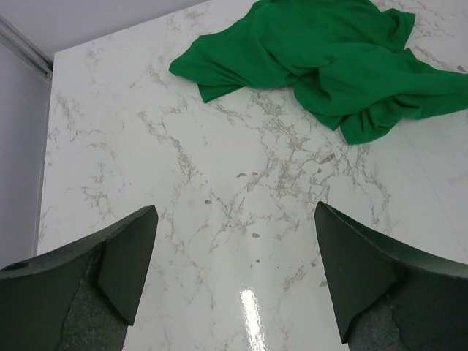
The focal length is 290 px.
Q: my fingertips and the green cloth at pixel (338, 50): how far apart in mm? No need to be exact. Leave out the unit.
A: 337
